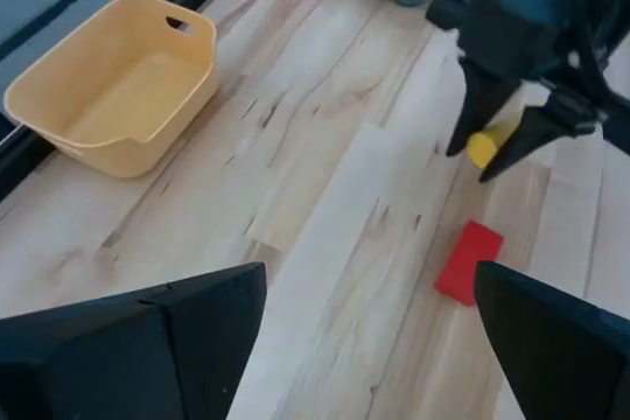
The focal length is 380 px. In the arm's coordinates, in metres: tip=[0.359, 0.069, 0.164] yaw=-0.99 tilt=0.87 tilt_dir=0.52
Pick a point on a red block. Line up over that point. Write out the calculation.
Red block: pixel (478, 244)
Where the gripper would land: (335, 364)
Offset right in the picture ≈ 0.108 m
Offset up in the picture ≈ 0.085 m
Picture right, in the arm's axes = (cos(yaw), sin(yaw)) = (cos(-0.99), sin(-0.99)) = (0.549, -0.836)
Picture up, in the arm's axes = (-sin(yaw), cos(yaw)) = (0.836, 0.549)
Move = offset right * picture right + offset up * picture up = 0.108 * (0.549, -0.836) + 0.085 * (0.836, 0.549) = (0.130, -0.044) m
Target = tip + move = (0.359, 0.069) + (0.130, -0.044) = (0.489, 0.025) m
Length of the move = sqrt(0.130^2 + (-0.044)^2) = 0.137 m
Lined up before the move (within 0.02 m)? 0.137 >= 0.02, so no
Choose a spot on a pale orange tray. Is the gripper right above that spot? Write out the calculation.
Pale orange tray: pixel (111, 95)
Where the gripper would land: (335, 364)
Offset right in the picture ≈ -0.207 m
Offset up in the picture ≈ 0.227 m
Picture right, in the arm's axes = (cos(yaw), sin(yaw)) = (cos(-0.99), sin(-0.99)) = (0.549, -0.836)
Picture up, in the arm's axes = (-sin(yaw), cos(yaw)) = (0.836, 0.549)
Move = offset right * picture right + offset up * picture up = -0.207 * (0.549, -0.836) + 0.227 * (0.836, 0.549) = (0.076, 0.298) m
Target = tip + move = (0.359, 0.069) + (0.076, 0.298) = (0.435, 0.367) m
Length of the move = sqrt(0.076^2 + 0.298^2) = 0.308 m
Lined up (within 0.02 m)? 0.308 >= 0.02, so no
